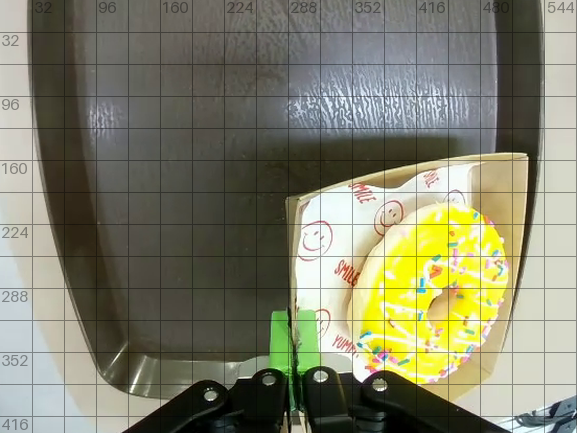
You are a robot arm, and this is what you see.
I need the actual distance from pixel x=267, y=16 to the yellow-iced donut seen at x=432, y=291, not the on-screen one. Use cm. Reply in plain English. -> The segment joining pixel x=267, y=16 and the yellow-iced donut seen at x=432, y=291 has a length of 16.3 cm.
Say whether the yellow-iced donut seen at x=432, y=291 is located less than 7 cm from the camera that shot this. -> no
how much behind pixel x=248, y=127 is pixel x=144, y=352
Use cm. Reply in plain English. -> In this image, pixel x=144, y=352 is behind pixel x=248, y=127 by roughly 5.4 cm.
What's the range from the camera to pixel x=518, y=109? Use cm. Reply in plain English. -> Pixel x=518, y=109 lies at roughly 18.6 cm from the camera.
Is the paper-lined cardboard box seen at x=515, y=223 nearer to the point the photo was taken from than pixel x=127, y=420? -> yes
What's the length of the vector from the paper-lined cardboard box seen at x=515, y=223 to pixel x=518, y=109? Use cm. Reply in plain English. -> Going straight from the paper-lined cardboard box seen at x=515, y=223 to pixel x=518, y=109 covers 6.7 cm.
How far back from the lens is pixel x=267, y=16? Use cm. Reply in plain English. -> Looking through the camera, pixel x=267, y=16 is about 18.3 cm away.
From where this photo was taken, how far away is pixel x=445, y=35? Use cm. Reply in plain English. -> The camera sees pixel x=445, y=35 at a depth of 18.4 cm.
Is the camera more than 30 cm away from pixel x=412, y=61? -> no
